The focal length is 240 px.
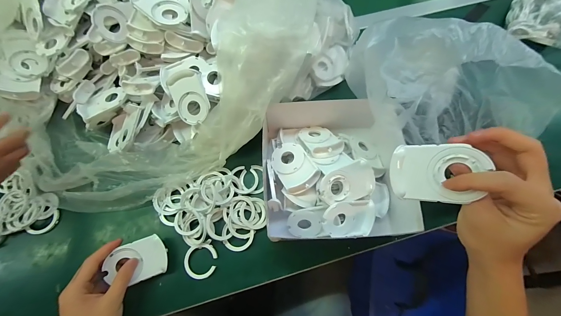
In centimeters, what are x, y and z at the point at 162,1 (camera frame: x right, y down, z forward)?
(-18.8, -24.9, 37.8)

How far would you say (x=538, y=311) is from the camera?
47.62 inches

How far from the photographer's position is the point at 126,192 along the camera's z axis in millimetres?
385

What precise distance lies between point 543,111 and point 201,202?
485 mm

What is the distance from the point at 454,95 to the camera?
394mm

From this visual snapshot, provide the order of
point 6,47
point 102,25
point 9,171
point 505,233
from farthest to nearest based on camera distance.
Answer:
point 6,47 > point 102,25 > point 9,171 > point 505,233

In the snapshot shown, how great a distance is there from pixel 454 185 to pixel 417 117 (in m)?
0.187

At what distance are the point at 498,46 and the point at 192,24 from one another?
41.3cm

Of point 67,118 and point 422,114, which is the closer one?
point 422,114

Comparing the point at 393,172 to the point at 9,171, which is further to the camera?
the point at 9,171

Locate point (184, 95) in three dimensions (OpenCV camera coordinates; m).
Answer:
(-0.154, -0.100, 0.384)

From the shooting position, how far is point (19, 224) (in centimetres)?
38.2

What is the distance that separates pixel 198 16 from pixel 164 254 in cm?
37.0

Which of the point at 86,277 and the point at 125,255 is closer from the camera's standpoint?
the point at 86,277

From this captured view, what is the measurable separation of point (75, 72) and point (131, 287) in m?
0.386

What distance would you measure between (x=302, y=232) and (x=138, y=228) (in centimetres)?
26.9

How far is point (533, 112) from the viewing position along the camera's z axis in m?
0.305

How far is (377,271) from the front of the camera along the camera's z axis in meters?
0.869

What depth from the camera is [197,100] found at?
38.8 cm

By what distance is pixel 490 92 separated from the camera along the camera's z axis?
34.1 cm

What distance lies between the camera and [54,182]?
0.398 metres

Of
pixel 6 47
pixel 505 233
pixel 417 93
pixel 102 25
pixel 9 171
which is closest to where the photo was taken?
pixel 505 233

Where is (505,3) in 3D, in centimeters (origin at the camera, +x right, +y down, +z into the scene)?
(53.2, -36.4, 56.3)
